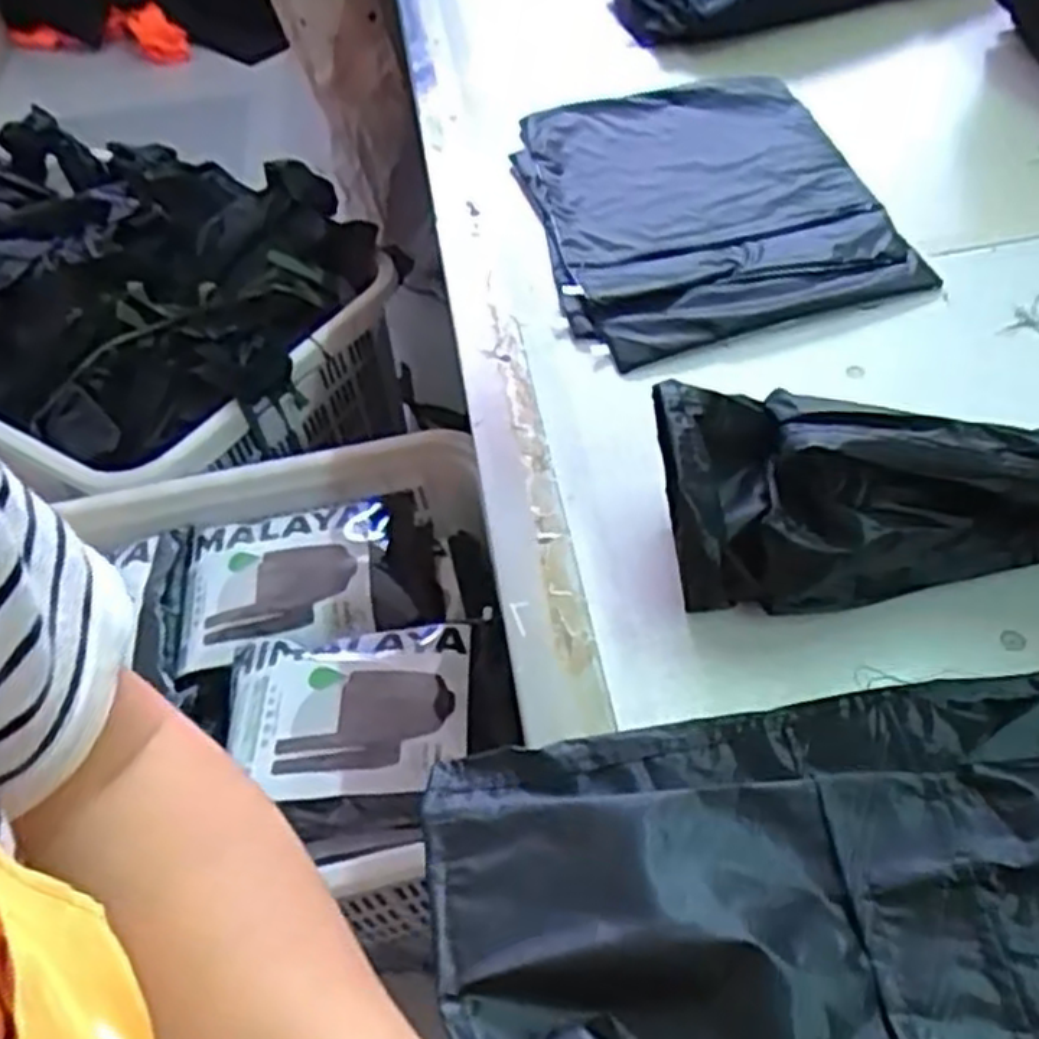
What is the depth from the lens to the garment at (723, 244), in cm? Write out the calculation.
Opposite edges: (559, 298), (886, 209)
Physical size across the line of sight ≈ 29.2 cm
Size in pixels = √((886 - 559)² + (298 - 209)²) = 339 px
Focal length ≈ 940 px
Depth = focal length · physical size / size in pixels = 940 · 29.2 / 339 = 81.0 cm
